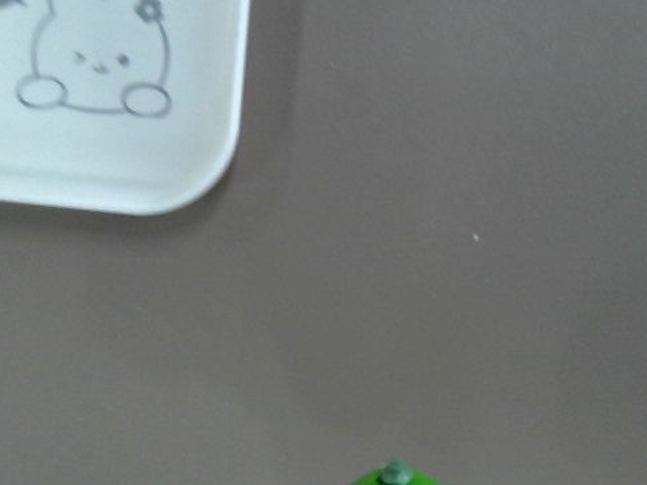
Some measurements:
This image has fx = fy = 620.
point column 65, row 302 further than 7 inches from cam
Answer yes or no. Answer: yes
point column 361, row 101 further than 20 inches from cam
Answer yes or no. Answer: no
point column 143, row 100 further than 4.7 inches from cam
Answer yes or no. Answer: yes
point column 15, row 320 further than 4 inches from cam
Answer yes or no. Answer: yes
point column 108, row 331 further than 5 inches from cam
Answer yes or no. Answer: yes
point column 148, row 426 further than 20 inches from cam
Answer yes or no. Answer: no
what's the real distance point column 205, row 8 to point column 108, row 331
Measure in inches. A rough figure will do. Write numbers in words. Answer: five inches
